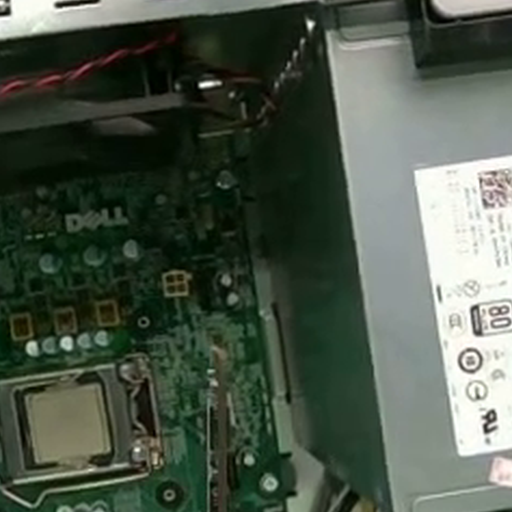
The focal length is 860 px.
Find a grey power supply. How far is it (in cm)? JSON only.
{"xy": [491, 288], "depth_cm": 22.9}
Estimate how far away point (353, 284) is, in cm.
23.7
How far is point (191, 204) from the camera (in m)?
0.368
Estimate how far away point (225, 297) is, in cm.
36.7
